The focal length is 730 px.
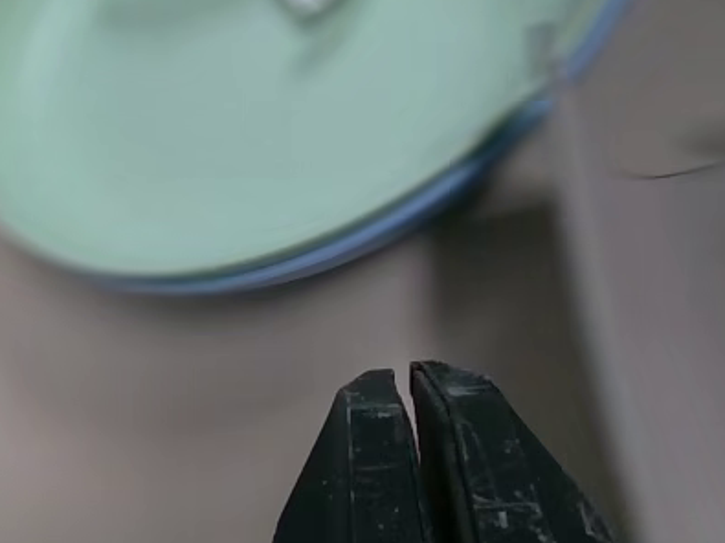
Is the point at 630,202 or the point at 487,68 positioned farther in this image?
the point at 487,68

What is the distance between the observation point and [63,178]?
21.2cm

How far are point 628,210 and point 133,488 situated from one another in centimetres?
12.3

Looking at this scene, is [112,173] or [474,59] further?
[112,173]

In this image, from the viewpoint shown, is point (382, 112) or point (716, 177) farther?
point (382, 112)

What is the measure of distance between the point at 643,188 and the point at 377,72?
0.249 feet

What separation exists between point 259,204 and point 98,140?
69 millimetres

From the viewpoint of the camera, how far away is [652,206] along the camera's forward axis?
0.473ft

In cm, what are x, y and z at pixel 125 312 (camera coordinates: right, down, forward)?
(-6.2, 1.1, 18.6)

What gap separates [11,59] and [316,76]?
111mm

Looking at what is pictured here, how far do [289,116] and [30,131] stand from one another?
0.09 m

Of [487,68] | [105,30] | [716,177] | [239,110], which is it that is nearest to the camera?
[716,177]

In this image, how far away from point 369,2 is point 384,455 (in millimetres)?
156

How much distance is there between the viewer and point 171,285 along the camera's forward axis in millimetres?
168

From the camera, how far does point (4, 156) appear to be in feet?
0.70

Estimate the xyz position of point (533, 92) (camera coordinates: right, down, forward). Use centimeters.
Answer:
(3.3, -3.4, 14.3)

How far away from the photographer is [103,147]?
0.711 feet

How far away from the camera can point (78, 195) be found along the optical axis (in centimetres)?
20.7

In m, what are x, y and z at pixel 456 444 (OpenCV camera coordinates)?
(0.010, 0.019, 0.077)

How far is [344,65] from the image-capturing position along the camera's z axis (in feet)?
0.64

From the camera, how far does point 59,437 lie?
0.577 ft

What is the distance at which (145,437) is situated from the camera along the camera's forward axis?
6.58 inches

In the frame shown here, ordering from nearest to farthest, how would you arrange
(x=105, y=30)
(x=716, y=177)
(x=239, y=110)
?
(x=716, y=177) → (x=239, y=110) → (x=105, y=30)
